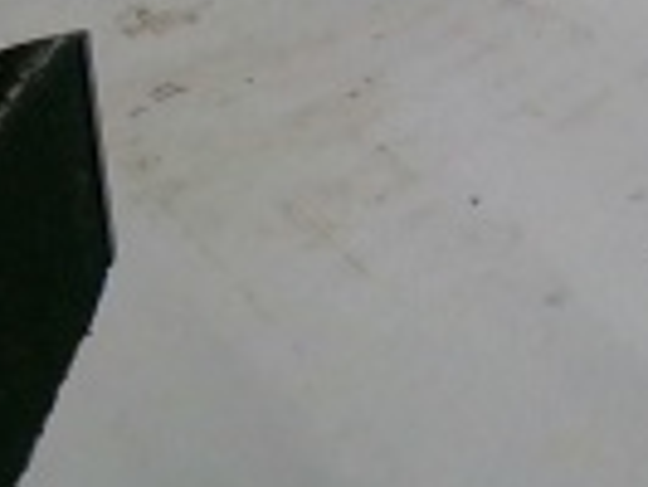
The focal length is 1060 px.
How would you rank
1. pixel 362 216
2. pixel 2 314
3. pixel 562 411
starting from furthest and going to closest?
pixel 362 216
pixel 562 411
pixel 2 314

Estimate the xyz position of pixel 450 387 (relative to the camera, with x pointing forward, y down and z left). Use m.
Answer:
(0.208, 0.028, -0.025)

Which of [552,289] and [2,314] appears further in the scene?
[552,289]

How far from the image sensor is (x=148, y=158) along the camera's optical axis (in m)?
0.25

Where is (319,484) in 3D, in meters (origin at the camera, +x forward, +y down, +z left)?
(0.194, 0.043, 0.000)

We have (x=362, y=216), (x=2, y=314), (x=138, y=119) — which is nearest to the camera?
(x=2, y=314)

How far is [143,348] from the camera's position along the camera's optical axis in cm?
21.5

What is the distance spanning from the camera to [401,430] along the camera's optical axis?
0.662 feet

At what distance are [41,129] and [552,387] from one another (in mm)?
137

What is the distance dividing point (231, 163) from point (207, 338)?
0.05m

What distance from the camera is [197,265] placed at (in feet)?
0.75

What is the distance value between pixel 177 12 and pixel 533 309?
0.13 meters

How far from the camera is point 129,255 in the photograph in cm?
23.1

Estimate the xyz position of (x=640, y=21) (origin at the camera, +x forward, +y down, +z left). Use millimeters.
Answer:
(286, -62, -88)

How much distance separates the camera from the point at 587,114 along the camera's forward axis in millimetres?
260

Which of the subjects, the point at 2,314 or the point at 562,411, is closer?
the point at 2,314

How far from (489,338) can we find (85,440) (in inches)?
3.16

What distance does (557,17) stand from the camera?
11.36 inches

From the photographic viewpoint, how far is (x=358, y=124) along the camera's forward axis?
0.26m

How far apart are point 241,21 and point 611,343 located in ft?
0.44

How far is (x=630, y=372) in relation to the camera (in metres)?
0.21

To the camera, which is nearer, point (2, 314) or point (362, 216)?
point (2, 314)

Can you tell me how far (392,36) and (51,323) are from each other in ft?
0.65
